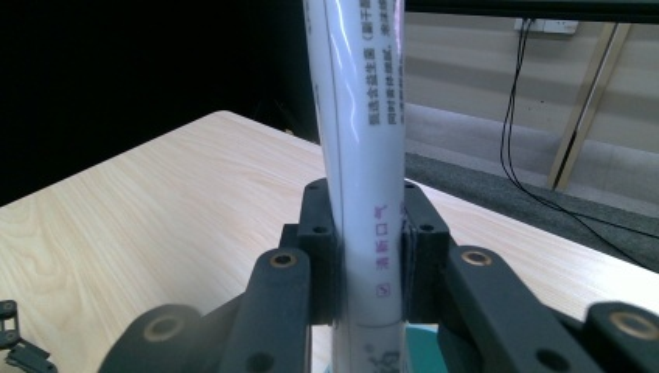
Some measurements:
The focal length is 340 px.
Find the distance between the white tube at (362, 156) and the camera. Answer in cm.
7.5 cm

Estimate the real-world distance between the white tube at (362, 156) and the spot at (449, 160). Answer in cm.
157.7 cm

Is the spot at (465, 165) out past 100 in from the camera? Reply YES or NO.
NO

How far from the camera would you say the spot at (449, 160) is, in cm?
155.0 cm

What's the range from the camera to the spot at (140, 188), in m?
0.471 m

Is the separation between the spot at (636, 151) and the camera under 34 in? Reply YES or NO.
NO

